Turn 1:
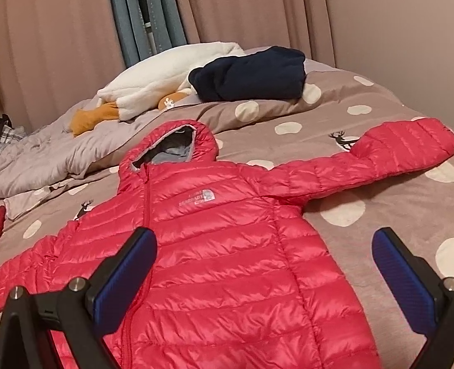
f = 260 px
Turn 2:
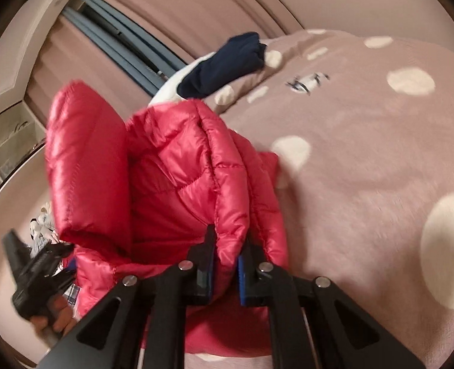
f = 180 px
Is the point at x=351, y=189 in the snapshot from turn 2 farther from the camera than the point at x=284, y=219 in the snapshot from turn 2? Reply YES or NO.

NO

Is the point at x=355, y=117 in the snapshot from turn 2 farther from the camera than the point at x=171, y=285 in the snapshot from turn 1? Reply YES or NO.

NO

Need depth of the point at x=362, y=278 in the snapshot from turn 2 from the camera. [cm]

around 7.0 cm

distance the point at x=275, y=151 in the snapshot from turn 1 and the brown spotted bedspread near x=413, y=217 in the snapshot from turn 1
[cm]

around 30.3 cm

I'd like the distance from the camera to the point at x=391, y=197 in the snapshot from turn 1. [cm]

around 31.0 cm

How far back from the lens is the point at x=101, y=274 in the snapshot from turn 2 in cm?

around 7.1 cm

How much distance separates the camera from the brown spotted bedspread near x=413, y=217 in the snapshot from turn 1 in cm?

around 26.7 cm

